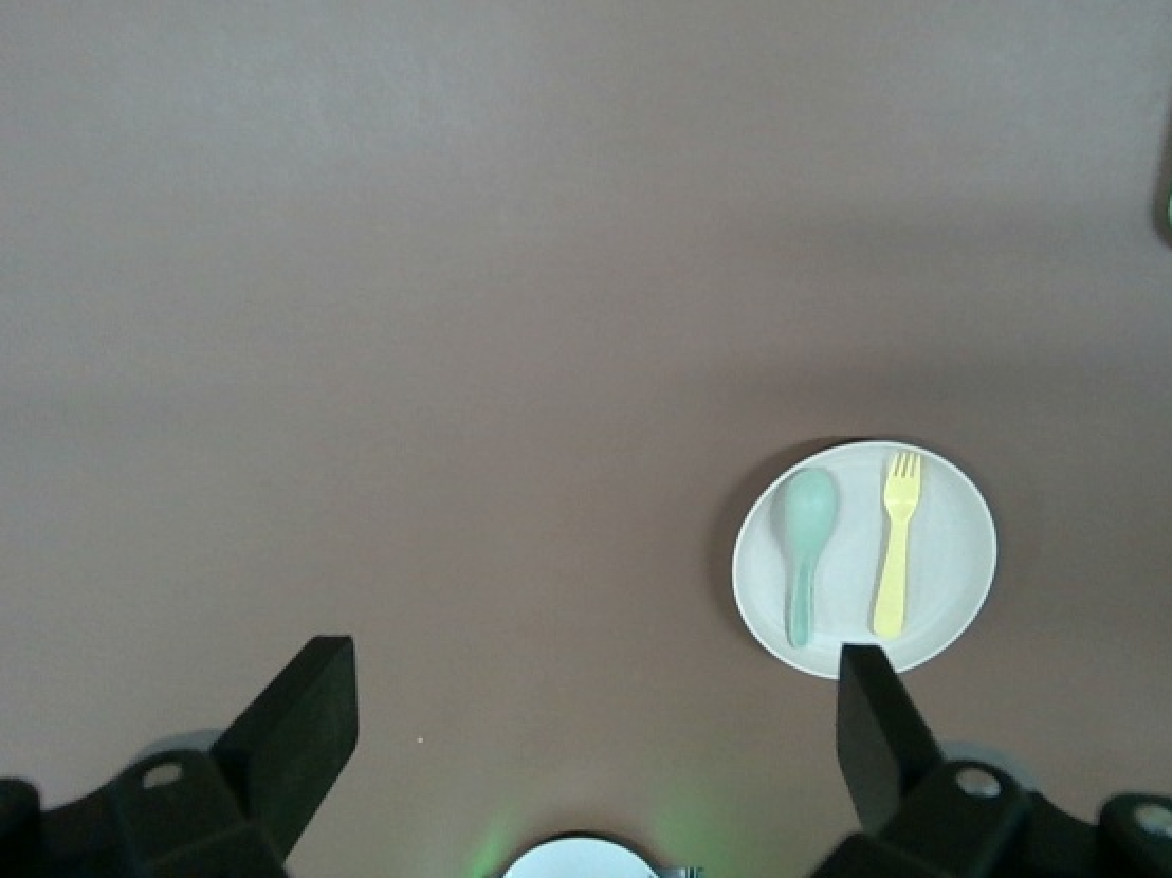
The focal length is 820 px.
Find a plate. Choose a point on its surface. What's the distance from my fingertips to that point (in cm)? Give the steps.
Where the fingertips would meet: at (598, 689), depth ≈ 16.4 cm
Plate: at (946, 561), depth ≈ 63.1 cm
Forward = object depth − fingertip depth = 63.1 − 16.4 = 46.7 cm
Right of the fingertips ≈ 23.9 cm
Down from the fingertips ≈ 7.9 cm
Straight-line distance = √(forward² + right² + down²) = √(46.7² + 23.9² + 7.9²) = 53.1 cm
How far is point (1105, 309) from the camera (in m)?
0.587
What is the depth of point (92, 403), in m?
0.586
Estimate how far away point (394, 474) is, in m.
0.607
